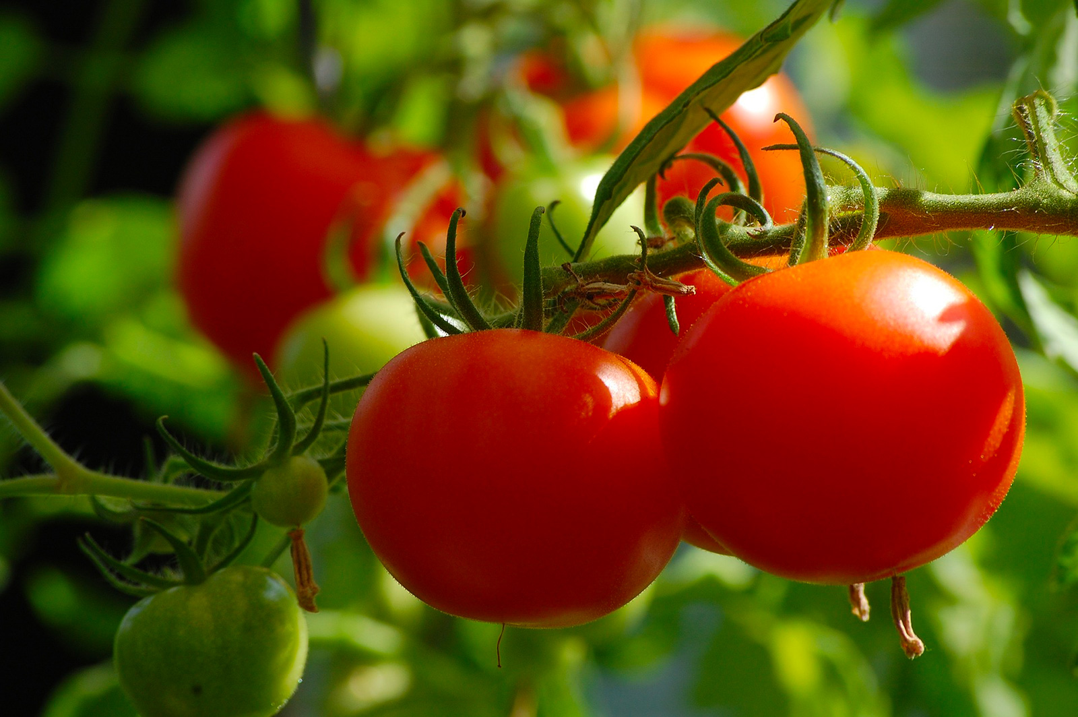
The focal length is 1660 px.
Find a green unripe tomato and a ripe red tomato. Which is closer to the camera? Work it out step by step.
Green unripe tomato: at (348, 337), depth ≈ 46.3 cm
Ripe red tomato: at (844, 418), depth ≈ 27.8 cm
Comparison: 27.8 < 46.3
Answer: ripe red tomato
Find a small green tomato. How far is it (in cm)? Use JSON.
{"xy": [564, 215], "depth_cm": 48.3}
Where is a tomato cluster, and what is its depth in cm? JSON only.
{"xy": [730, 434], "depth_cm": 28.2}
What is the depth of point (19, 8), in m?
0.69
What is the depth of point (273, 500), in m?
0.31
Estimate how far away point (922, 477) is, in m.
0.28
